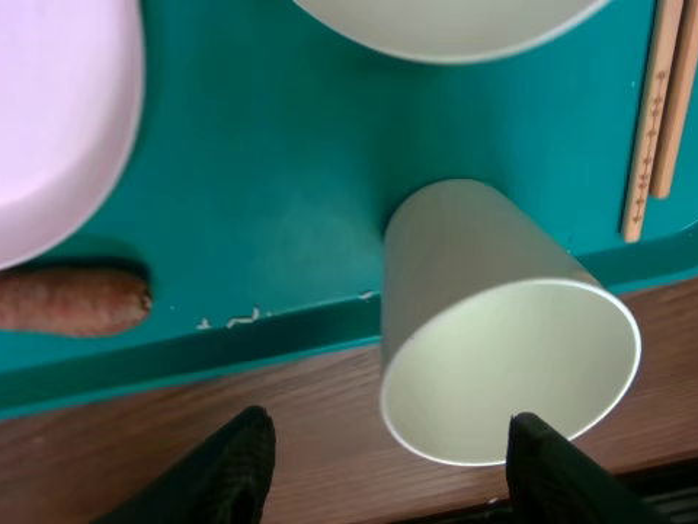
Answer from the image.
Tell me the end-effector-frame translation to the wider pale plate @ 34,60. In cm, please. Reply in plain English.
11.2 centimetres left, 6.5 centimetres up and 8.9 centimetres forward, gripper frame.

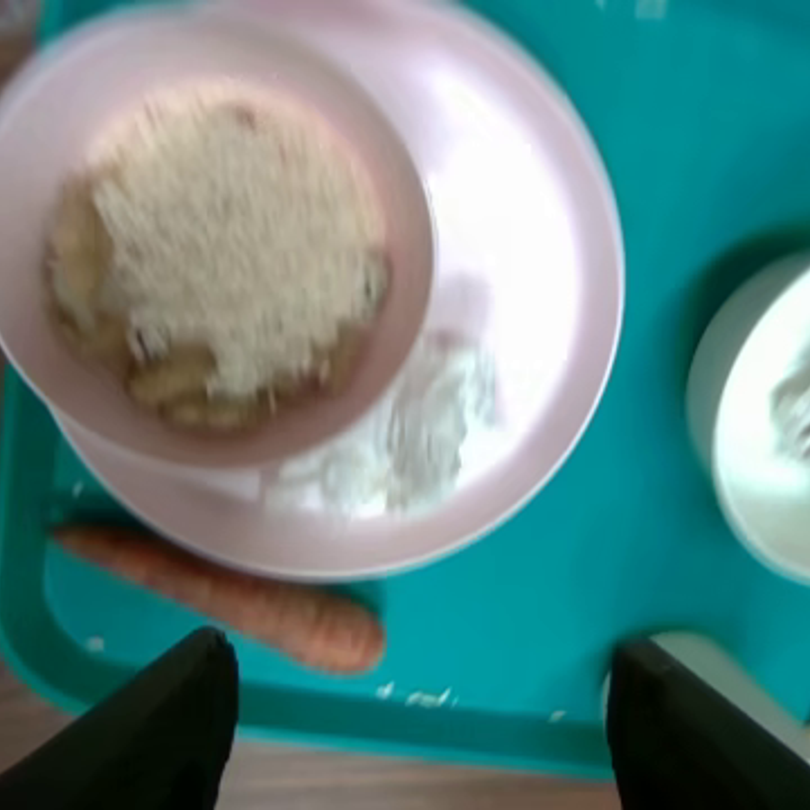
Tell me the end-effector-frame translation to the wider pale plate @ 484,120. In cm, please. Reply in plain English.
1.9 centimetres right, 5.3 centimetres up and 16.5 centimetres forward, gripper frame.

